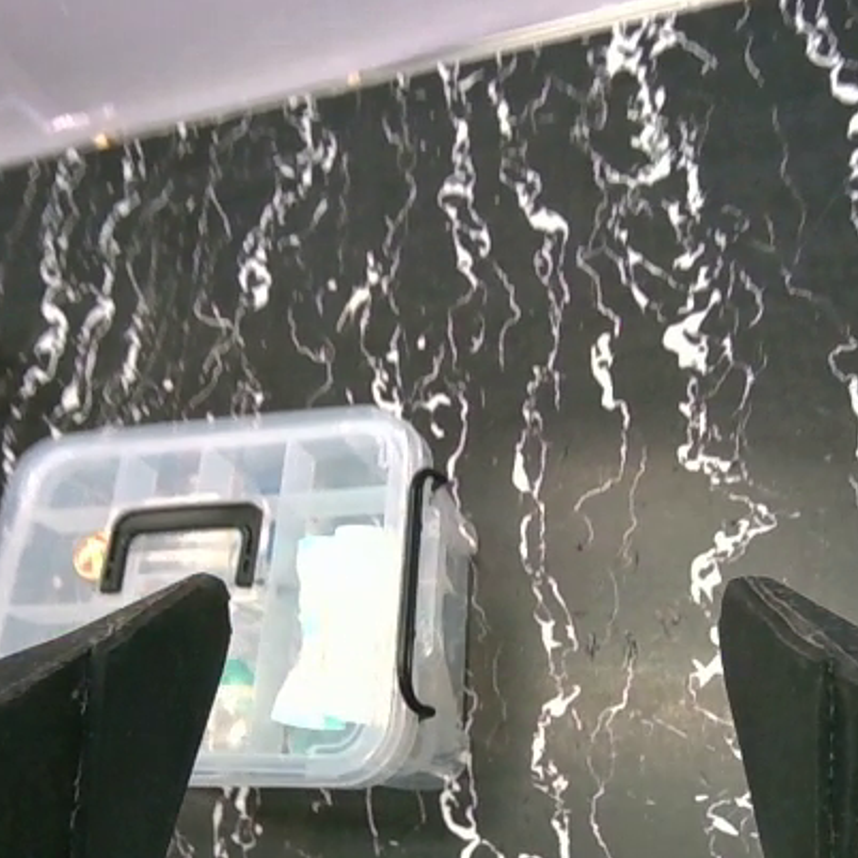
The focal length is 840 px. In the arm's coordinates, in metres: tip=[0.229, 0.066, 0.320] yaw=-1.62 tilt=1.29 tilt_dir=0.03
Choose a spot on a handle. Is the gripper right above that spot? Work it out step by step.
Handle: pixel (244, 519)
Where the gripper would land: (639, 759)
Error right in the picture ≈ -0.160 m
Error up in the picture ≈ 0.096 m
Picture right, in the arm's axes = (cos(yaw), sin(yaw)) = (cos(-1.62), sin(-1.62)) = (-0.049, -0.999)
Picture up, in the arm's axes = (-sin(yaw), cos(yaw)) = (0.999, -0.049)
Move = error right * picture right + error up * picture up = -0.160 * (-0.049, -0.999) + 0.096 * (0.999, -0.049) = (0.104, 0.155) m
New position = tip + move = (0.229, 0.066) + (0.104, 0.155) = (0.333, 0.221) m
Length of the move = sqrt(0.104^2 + 0.155^2) = 0.187 m
Lined up (within 0.02 m)? 0.187 >= 0.02, so no
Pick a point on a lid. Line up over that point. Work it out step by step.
Lid: pixel (287, 504)
Where the gripper would land: (639, 759)
Error right in the picture ≈ -0.141 m
Error up in the picture ≈ 0.103 m
Picture right, in the arm's axes = (cos(yaw), sin(yaw)) = (cos(-1.62), sin(-1.62)) = (-0.049, -0.999)
Picture up, in the arm's axes = (-sin(yaw), cos(yaw)) = (0.999, -0.049)
Move = error right * picture right + error up * picture up = -0.141 * (-0.049, -0.999) + 0.103 * (0.999, -0.049) = (0.110, 0.136) m
New position = tip + move = (0.229, 0.066) + (0.110, 0.136) = (0.339, 0.202) m
Length of the move = sqrt(0.110^2 + 0.136^2) = 0.175 m
Lined up before moving (within 0.02 m)? 0.175 >= 0.02, so no
